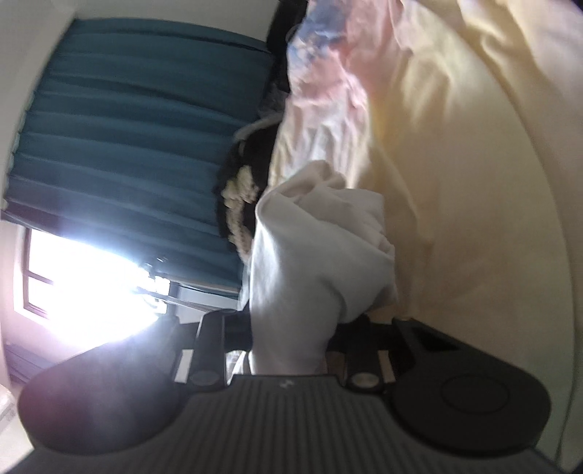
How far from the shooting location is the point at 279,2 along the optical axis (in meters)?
1.076

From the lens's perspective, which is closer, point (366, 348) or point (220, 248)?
point (366, 348)

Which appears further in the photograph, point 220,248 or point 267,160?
point 220,248

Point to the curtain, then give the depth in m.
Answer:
[127,146], 1.415 m

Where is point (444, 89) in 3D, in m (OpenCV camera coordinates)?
(0.119, -0.110, 0.159)

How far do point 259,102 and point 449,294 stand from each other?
1754 millimetres

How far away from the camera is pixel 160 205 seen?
1.511 m

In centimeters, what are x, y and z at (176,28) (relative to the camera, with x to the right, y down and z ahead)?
(-78.2, -145.7, 139.1)

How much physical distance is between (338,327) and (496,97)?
0.516 feet

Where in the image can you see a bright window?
[83,291]

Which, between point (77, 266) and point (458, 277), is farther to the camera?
point (77, 266)

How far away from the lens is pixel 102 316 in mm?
1540

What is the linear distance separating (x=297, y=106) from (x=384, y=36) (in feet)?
0.881

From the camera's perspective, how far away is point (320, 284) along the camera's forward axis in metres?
0.084

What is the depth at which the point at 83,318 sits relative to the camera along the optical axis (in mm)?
1489

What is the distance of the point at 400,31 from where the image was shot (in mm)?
229

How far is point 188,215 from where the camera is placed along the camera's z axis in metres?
1.571

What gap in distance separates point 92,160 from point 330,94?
5.309 feet

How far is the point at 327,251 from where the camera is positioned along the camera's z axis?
0.084m
